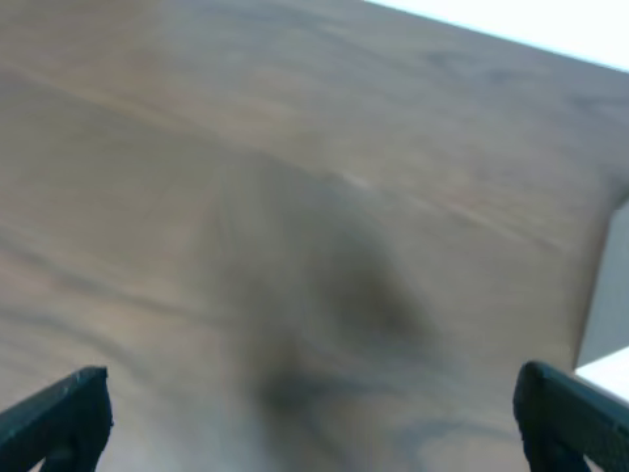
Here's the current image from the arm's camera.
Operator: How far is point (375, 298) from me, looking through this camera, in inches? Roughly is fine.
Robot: 15 inches
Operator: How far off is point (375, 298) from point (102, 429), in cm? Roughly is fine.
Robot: 29 centimeters
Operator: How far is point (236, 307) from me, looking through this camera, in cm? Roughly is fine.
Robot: 35 centimeters
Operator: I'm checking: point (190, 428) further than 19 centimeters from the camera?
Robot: yes
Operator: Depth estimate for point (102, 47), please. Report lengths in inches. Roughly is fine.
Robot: 20 inches
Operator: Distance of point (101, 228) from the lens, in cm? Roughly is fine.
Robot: 38 centimeters
